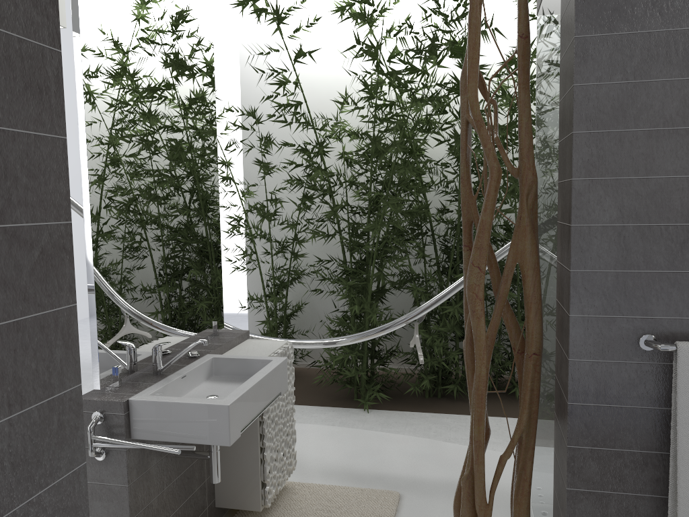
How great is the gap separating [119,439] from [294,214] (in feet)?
14.1

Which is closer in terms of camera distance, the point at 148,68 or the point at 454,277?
the point at 148,68

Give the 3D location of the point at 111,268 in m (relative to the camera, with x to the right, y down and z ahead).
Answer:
(-0.88, 0.04, 2.26)

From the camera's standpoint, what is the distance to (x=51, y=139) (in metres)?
0.91

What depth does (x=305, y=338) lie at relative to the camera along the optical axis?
20.7 feet

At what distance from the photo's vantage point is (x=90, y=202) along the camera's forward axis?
214 centimetres

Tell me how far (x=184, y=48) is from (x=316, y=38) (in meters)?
3.44

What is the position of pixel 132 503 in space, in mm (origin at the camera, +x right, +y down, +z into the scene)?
(-774, 894, 2182)

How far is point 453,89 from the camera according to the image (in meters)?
5.01

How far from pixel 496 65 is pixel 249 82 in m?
2.48

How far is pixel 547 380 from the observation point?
7.68ft

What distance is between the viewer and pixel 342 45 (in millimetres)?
5938

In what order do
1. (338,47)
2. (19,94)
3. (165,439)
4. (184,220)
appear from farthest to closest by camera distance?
(338,47) → (184,220) → (165,439) → (19,94)

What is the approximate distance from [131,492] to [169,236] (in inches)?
42.5

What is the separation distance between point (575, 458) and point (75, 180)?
28.6 feet

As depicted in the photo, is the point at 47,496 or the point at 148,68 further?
the point at 148,68

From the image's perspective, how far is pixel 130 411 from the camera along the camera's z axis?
2154mm

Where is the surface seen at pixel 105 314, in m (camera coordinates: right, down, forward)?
(-0.89, 0.21, 2.22)

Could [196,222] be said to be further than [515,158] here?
No

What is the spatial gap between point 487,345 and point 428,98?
3.19 meters

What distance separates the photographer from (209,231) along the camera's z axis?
3.08 meters

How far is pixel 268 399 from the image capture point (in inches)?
96.4

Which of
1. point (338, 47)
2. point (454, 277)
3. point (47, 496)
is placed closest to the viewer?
point (47, 496)
